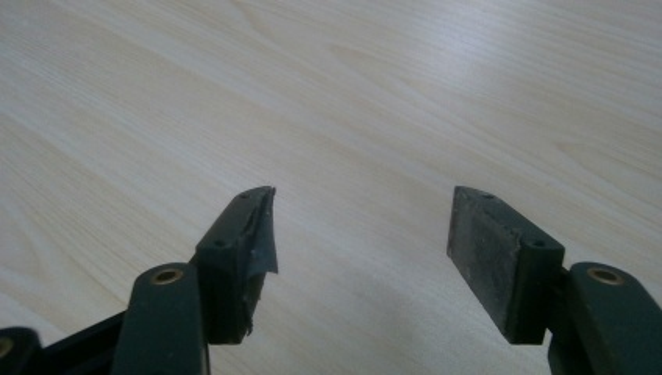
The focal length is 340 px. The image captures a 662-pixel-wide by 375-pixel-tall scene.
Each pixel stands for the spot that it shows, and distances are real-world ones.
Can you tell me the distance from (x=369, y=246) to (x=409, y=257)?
0.020 m

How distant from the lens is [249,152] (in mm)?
187

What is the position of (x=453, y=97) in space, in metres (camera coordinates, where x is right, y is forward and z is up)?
(0.073, 0.200, 0.053)

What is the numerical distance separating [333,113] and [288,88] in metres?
0.033

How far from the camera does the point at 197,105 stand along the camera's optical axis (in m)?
0.201

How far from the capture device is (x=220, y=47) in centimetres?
22.1

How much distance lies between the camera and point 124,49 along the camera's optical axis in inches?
8.77

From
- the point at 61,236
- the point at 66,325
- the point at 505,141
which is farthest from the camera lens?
the point at 505,141

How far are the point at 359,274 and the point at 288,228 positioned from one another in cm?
4.1

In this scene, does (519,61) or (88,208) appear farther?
(519,61)

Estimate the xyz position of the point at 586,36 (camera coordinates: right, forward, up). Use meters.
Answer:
(0.167, 0.220, 0.098)

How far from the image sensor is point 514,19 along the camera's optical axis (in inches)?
8.83

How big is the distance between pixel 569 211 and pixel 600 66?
108 mm

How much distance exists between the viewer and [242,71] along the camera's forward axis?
21.2 centimetres

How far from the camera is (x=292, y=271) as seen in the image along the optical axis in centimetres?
15.7

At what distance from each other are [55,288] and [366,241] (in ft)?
0.461

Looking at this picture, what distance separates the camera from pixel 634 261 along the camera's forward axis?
0.159 meters

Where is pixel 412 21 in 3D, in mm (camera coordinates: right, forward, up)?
(55, 225, 111)

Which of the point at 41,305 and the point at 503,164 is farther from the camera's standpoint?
the point at 503,164

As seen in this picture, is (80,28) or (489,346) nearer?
(489,346)

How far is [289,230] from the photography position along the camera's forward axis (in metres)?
0.166

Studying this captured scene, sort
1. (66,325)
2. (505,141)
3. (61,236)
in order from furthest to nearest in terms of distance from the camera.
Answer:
(505,141)
(61,236)
(66,325)

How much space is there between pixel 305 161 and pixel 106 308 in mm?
113
